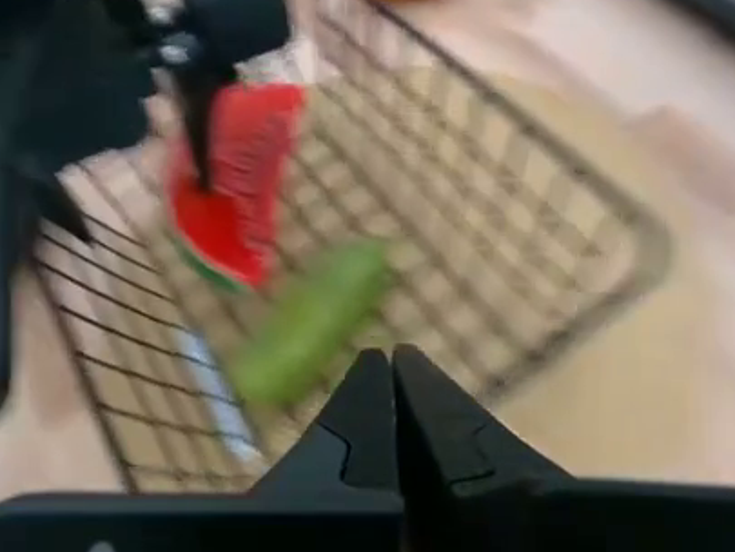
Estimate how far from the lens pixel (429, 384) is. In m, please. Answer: about 0.088 m
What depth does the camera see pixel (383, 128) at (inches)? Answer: about 17.2 in
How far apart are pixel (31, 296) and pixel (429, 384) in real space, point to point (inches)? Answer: about 16.3 in
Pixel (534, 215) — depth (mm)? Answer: about 384 mm
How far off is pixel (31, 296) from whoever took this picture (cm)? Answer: about 41.2 cm
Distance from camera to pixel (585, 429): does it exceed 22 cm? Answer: yes
